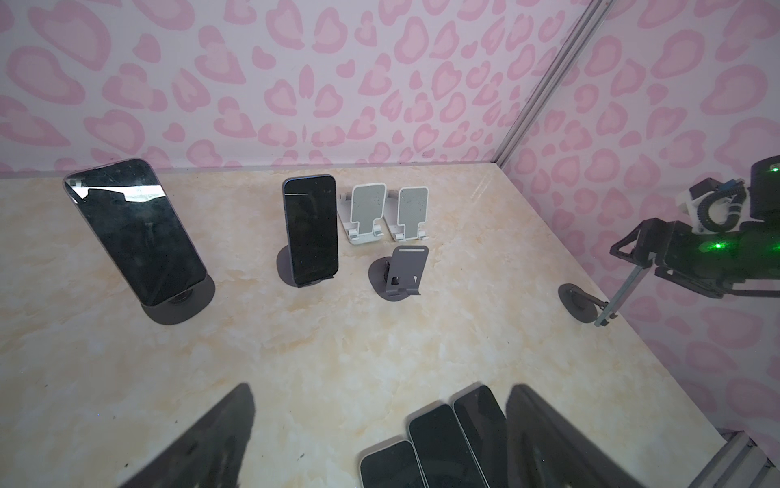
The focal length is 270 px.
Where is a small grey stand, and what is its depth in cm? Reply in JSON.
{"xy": [394, 273], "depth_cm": 42.3}
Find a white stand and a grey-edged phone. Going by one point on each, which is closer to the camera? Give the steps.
White stand: at (361, 204), depth ≈ 47.8 cm
Grey-edged phone: at (310, 192), depth ≈ 35.6 cm
Depths: 35.6 < 47.8
Closer: grey-edged phone
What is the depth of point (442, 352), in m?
0.433
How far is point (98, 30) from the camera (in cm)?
36.4
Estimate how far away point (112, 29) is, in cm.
36.9
